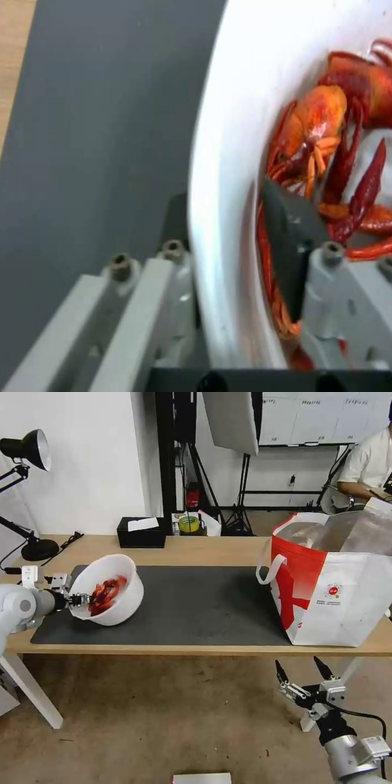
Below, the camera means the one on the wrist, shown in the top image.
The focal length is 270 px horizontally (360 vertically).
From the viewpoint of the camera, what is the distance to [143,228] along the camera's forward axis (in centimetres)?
17.0

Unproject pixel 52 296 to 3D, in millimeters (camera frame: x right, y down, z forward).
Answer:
(-82, 43, 156)

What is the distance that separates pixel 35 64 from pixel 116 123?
3.01 inches

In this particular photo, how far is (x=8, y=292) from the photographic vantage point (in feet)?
0.51

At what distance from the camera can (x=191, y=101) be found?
0.20 m

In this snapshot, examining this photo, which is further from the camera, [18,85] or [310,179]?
[18,85]

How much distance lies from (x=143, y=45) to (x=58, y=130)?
0.276 feet

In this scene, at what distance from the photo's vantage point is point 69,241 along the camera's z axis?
16.6cm

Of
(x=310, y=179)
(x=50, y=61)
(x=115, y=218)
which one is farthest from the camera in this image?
(x=50, y=61)

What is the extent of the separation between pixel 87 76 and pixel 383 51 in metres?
0.21

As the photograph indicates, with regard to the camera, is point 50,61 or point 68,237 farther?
point 50,61

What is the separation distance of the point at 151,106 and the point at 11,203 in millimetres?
103

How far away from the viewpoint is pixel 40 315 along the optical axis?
0.498 ft

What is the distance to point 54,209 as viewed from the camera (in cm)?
17.2

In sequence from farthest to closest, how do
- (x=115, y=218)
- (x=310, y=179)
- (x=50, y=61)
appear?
(x=50, y=61) > (x=115, y=218) > (x=310, y=179)

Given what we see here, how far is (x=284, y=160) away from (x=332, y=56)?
6.7cm

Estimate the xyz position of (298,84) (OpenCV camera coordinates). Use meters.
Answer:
(0.064, -0.052, 0.160)

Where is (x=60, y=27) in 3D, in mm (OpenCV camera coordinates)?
(-110, -103, 220)

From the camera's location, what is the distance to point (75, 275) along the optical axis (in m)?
0.16

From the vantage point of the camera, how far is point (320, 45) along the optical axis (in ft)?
0.52

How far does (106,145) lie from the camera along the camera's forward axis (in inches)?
7.38

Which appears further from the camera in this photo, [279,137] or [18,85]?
[18,85]

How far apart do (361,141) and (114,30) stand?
200 millimetres
